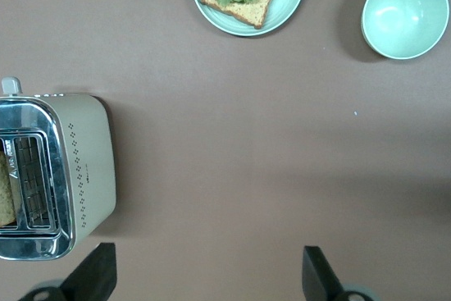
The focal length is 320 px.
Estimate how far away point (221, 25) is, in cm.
56.0
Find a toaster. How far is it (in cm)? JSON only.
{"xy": [52, 137], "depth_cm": 44.5}
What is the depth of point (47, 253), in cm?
48.4
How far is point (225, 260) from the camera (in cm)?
65.7
